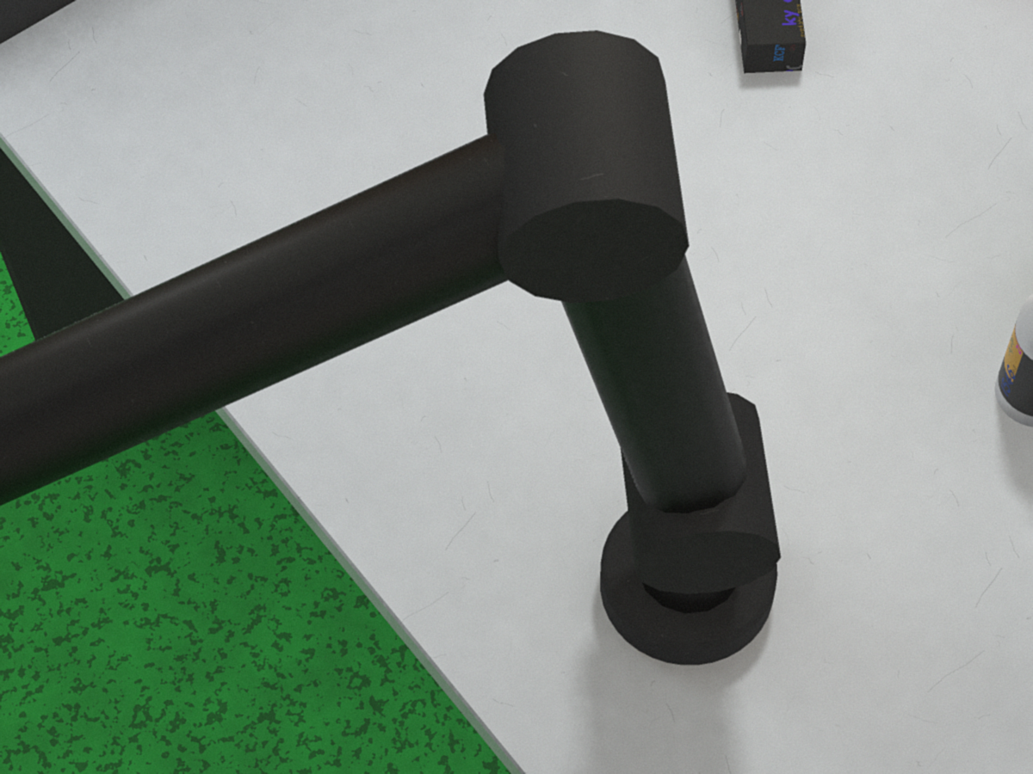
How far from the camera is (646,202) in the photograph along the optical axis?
3.546 ft

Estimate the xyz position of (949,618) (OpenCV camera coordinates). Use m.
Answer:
(0.304, 0.163, 1.585)

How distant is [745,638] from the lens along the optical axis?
5.113 ft

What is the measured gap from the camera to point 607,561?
1.572 m

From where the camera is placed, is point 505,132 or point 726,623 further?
point 726,623

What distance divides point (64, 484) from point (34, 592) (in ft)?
0.401

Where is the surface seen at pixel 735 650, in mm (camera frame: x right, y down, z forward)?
(152, 183, 1565)

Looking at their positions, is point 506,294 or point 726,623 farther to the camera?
point 506,294

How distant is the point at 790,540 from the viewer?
1.616 m

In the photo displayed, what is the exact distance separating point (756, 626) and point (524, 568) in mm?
172

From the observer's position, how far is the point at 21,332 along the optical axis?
241.4 centimetres

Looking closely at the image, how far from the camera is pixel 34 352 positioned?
3.838ft

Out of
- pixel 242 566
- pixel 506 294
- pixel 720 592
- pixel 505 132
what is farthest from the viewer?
pixel 242 566

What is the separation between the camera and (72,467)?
118.1cm

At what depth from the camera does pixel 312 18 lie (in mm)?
1855

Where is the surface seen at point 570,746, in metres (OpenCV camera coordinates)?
(0.037, 0.246, 1.543)

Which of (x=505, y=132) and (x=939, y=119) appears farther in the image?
(x=939, y=119)

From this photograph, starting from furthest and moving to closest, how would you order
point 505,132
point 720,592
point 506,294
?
1. point 506,294
2. point 720,592
3. point 505,132

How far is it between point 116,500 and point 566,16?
770 mm

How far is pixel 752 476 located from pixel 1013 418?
0.312m

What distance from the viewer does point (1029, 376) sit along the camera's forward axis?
160.5 cm

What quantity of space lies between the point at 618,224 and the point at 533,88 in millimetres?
83

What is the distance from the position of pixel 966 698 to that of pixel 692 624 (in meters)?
0.196
